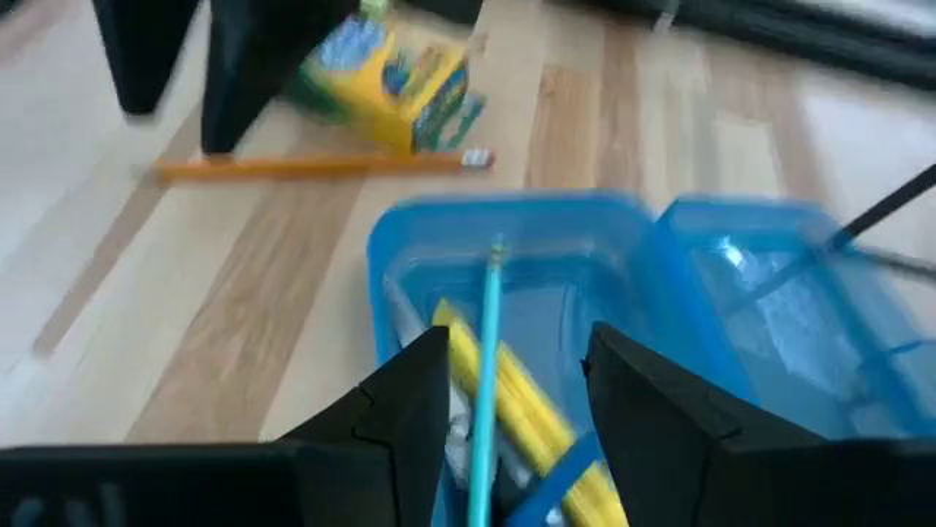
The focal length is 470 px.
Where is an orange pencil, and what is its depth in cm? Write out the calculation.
Position in the image: (313, 166)
Edge pixels: (144, 174), (494, 159)
Apparent size = √((494 − 144)² + (174 − 159)²) = 350 px
Physical size ≈ 19.1 cm
Depth = focal length × physical size / apparent size = 470 × 19.1 / 350 = 25.6 cm
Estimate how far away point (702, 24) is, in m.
0.416
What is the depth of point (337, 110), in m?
0.275
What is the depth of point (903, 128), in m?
0.396
